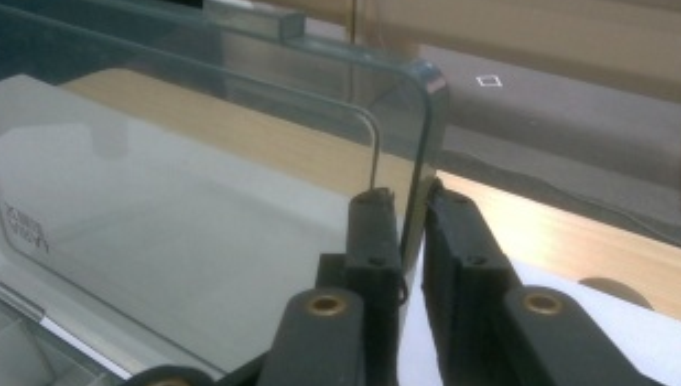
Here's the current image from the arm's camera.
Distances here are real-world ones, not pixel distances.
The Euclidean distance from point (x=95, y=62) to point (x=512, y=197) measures 11.7 inches.
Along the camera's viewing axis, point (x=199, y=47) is 5.4 inches out.
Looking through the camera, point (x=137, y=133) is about 6.9 inches away.
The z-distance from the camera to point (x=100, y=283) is 8.4 inches.
